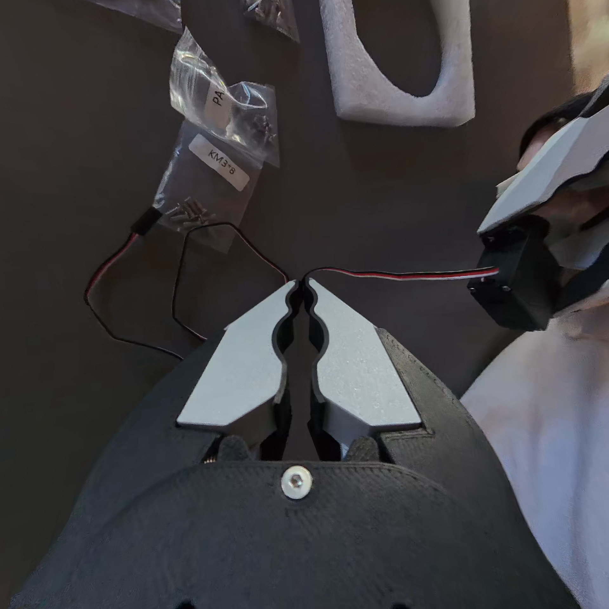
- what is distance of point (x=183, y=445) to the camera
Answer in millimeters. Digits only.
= 60
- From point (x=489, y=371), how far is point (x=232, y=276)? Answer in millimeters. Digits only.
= 235
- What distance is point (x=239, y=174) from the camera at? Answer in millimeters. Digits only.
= 134
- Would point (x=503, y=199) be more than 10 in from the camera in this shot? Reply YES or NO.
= NO
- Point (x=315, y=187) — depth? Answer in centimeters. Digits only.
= 15.7
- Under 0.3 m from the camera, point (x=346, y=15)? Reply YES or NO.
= YES
